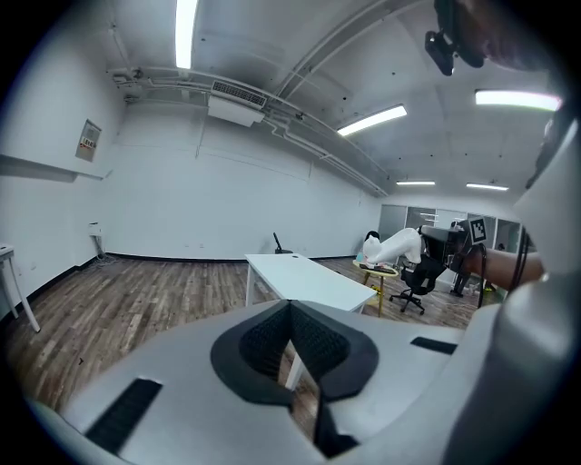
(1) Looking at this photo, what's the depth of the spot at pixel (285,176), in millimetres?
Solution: 3136 mm
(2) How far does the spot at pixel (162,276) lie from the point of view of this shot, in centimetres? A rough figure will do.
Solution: 164 cm
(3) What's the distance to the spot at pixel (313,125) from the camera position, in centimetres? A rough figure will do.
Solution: 260 cm
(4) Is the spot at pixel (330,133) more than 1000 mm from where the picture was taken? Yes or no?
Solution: yes
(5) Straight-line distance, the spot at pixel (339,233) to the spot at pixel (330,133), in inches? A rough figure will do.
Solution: 118 in
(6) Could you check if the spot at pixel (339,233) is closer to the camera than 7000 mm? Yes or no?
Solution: yes
